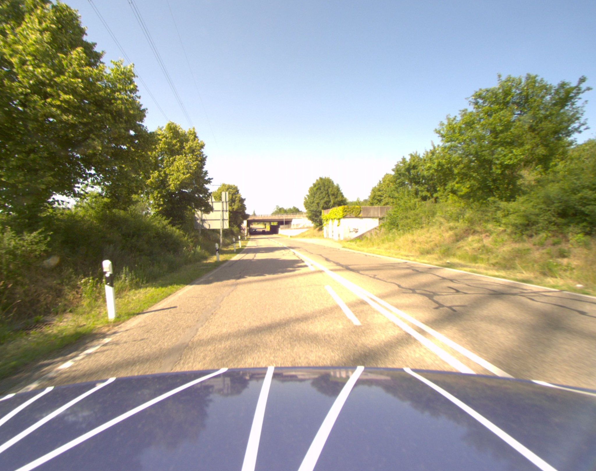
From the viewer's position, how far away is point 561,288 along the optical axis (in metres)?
7.67

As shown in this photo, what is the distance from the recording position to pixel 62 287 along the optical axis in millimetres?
6458

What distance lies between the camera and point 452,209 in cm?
1940

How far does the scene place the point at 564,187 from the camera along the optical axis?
12106mm

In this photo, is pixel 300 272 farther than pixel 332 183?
No

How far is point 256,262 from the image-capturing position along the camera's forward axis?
1403 centimetres

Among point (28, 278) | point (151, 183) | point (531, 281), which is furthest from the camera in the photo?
point (151, 183)

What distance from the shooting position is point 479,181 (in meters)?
13.7

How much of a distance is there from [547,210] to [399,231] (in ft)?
38.7

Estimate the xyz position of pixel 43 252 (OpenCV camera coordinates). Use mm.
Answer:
(-6799, 462, 6383)

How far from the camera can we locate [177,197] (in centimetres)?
1752

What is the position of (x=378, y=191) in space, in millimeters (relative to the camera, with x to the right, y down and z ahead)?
(15267, -8618, 53551)

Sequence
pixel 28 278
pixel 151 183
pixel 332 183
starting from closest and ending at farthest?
pixel 28 278
pixel 151 183
pixel 332 183

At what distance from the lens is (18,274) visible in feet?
19.1

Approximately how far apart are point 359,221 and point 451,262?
21.8 meters

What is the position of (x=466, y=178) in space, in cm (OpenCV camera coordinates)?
(953, -329, 1626)

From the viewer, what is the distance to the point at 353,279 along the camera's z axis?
8751 mm

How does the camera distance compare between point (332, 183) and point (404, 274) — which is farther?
point (332, 183)

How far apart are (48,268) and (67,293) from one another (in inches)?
47.0

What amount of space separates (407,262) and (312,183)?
37.7m

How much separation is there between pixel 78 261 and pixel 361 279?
9.11m

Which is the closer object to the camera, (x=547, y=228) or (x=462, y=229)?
(x=547, y=228)

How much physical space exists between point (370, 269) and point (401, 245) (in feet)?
27.2
